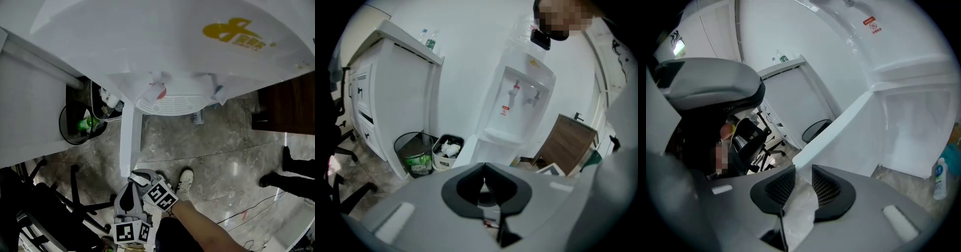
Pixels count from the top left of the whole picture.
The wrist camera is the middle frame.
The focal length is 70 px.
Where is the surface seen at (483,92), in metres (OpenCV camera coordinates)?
(0.015, -0.242, 0.507)

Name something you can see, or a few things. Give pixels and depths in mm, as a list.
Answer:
- dispenser (520,107): 321 mm

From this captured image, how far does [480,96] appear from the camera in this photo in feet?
1.705

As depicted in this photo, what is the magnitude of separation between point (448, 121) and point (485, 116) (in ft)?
1.311

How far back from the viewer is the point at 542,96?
28.0 centimetres

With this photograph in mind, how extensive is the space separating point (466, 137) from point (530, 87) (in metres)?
0.589

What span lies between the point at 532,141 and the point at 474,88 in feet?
2.587

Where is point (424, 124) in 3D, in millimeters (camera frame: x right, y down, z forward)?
(-503, -14, 564)

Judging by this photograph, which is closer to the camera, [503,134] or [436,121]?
[503,134]

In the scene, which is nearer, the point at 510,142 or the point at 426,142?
the point at 510,142

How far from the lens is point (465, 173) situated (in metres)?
0.069

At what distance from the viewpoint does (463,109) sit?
0.556 m

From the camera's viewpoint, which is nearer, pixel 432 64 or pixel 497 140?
pixel 497 140

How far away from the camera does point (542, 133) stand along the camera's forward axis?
0.680m

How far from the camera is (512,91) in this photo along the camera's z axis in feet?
0.872

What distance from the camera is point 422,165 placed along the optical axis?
0.356 meters

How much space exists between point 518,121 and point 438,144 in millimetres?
535

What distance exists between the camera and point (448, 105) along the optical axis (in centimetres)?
54.0
